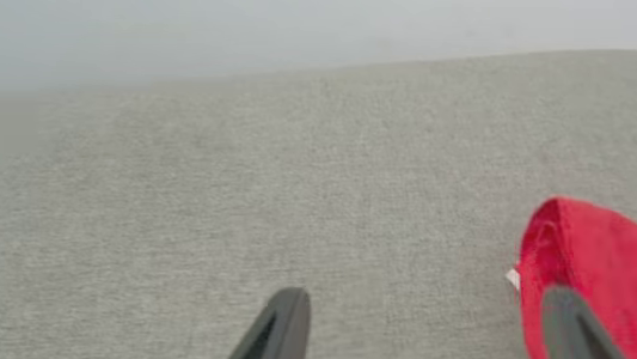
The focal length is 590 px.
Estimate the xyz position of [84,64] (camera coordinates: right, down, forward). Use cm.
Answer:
(-21.8, -10.6, 61.5)

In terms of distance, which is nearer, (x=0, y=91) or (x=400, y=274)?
(x=400, y=274)

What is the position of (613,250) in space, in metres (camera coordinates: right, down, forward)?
(0.096, 0.022, 0.178)

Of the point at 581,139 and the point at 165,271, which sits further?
the point at 581,139

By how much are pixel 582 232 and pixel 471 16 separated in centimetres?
41.9

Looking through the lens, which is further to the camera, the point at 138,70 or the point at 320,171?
the point at 138,70

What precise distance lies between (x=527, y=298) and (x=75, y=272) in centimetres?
18.9

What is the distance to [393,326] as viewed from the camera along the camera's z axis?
8.51 inches

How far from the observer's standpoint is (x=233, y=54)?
0.599 metres

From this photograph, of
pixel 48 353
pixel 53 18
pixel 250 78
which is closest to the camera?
pixel 48 353

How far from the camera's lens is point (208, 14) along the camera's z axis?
579mm

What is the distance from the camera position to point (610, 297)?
0.164m

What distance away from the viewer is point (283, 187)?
0.294 metres

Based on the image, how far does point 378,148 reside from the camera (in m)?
0.313

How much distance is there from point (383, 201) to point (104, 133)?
180 millimetres

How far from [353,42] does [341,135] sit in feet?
0.904

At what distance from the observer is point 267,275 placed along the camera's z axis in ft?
0.806

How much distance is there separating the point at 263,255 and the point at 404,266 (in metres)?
0.061

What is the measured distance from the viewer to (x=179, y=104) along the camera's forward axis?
394mm

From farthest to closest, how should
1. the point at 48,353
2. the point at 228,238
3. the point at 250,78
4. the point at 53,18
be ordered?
the point at 53,18 → the point at 250,78 → the point at 228,238 → the point at 48,353

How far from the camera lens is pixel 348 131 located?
33.2cm

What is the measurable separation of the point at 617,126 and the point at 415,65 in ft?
0.481

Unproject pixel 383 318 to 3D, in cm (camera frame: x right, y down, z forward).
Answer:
(2.4, 5.3, 22.0)
